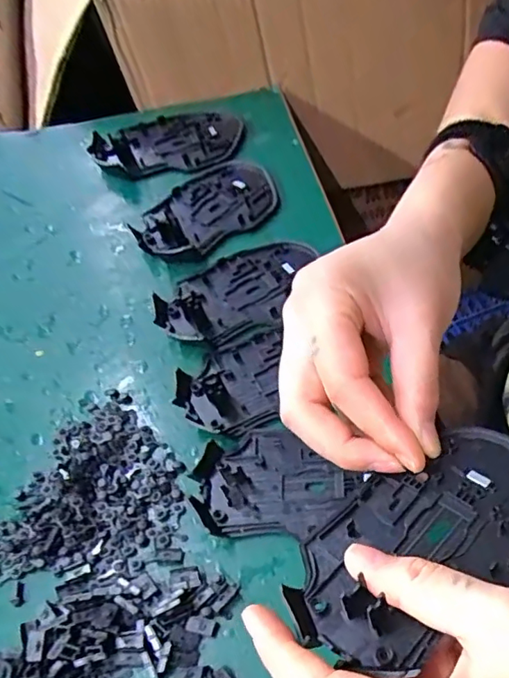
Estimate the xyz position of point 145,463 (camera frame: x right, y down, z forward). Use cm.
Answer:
(-5.7, 7.6, 32.1)

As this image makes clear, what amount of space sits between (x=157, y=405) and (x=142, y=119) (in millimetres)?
297

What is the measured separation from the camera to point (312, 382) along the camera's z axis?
8.72 inches

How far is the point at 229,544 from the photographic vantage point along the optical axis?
10.88 inches

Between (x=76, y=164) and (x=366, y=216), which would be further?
(x=366, y=216)

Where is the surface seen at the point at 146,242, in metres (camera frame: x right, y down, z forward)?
(-0.065, -0.055, 0.450)

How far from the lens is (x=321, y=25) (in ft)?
1.80

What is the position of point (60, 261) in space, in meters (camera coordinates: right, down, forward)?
(-0.124, -0.039, 0.459)

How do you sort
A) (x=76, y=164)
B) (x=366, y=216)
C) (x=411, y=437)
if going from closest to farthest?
(x=411, y=437) < (x=76, y=164) < (x=366, y=216)

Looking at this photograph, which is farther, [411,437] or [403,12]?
[403,12]

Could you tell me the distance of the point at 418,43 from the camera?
564 mm

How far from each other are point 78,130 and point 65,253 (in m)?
0.15

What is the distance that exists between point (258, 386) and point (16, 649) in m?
0.18

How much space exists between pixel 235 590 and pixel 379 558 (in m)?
0.11

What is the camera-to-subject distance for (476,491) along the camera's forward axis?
0.19m

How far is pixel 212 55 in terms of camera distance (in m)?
0.65

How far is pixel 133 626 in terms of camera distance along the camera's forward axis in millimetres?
252

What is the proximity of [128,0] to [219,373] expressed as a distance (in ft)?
1.11

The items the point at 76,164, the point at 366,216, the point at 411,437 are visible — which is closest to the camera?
the point at 411,437

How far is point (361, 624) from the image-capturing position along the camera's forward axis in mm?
170

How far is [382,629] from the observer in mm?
163

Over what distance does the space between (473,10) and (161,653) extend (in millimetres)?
594
